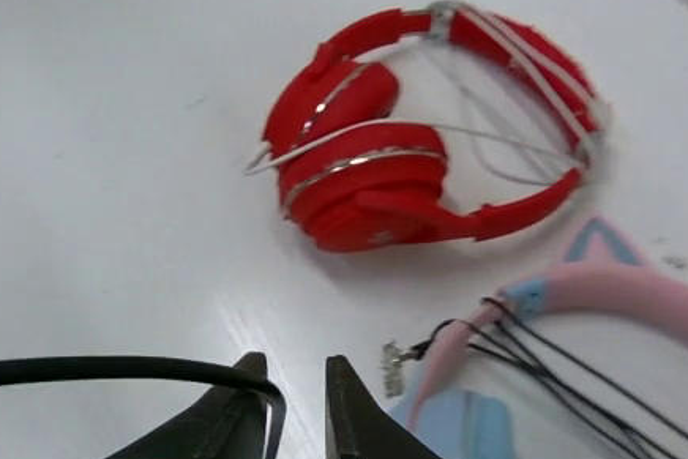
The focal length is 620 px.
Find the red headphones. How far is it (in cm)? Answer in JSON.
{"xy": [362, 174], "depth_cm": 30.3}
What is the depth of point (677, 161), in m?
0.366
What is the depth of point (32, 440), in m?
0.340
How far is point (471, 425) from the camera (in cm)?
24.3
